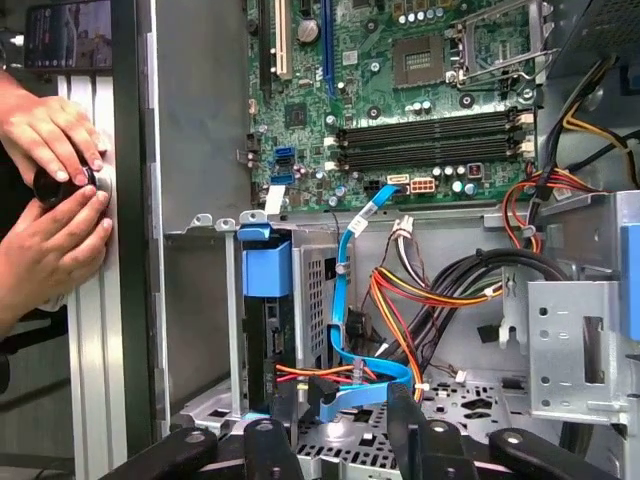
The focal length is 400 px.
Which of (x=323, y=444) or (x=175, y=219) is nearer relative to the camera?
(x=323, y=444)

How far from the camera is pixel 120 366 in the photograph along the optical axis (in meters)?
0.459

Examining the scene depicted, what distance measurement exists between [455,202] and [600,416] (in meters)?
0.189

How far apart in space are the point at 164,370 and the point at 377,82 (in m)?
0.278

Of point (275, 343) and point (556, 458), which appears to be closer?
point (556, 458)

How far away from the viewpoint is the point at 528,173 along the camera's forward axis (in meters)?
0.294

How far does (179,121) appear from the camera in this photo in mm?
289

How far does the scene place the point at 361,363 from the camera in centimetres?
20.5

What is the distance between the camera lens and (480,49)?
311 mm

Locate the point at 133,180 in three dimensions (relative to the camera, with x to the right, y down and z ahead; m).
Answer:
(-0.109, -0.038, 0.229)

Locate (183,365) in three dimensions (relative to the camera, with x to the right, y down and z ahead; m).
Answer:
(-0.096, 0.084, 0.276)

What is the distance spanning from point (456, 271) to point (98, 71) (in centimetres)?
45.3

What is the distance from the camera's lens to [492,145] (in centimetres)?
30.6

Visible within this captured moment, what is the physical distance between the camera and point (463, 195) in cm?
31.8

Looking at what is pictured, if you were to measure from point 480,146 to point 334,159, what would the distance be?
0.119 meters

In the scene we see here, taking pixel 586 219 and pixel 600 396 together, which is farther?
pixel 586 219

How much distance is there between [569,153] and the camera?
300 mm

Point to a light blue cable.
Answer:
(340, 294)
